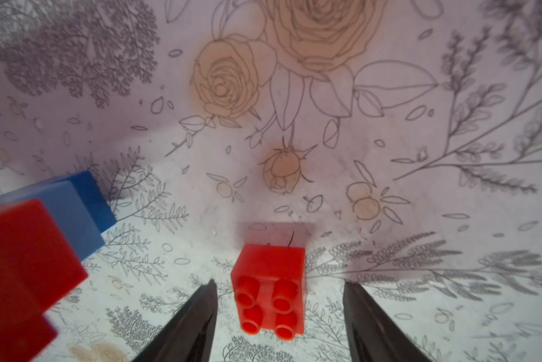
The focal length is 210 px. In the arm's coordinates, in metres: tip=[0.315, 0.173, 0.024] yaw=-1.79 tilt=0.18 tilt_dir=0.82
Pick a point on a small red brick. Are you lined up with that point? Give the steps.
Small red brick: pixel (269, 287)
Going straight down, the gripper lands at: (289, 300)
Gap right in the image ≈ -0.008 m
Gap up in the image ≈ 0.010 m
Image right, in the arm's axes = (cos(yaw), sin(yaw)) = (cos(-1.79), sin(-1.79)) = (-0.217, -0.976)
Image up, in the arm's axes = (-sin(yaw), cos(yaw)) = (0.976, -0.217)
Move = gap right · image right + gap up · image up = -0.008 · (-0.217, -0.976) + 0.010 · (0.976, -0.217) = (0.011, 0.006) m
New position = tip + move = (0.315, 0.173) + (0.011, 0.006) = (0.326, 0.179) m
Distance to move = √(0.011² + 0.006²) = 0.013 m
Lined up (within 0.02 m)? 0.013 < 0.02, so yes
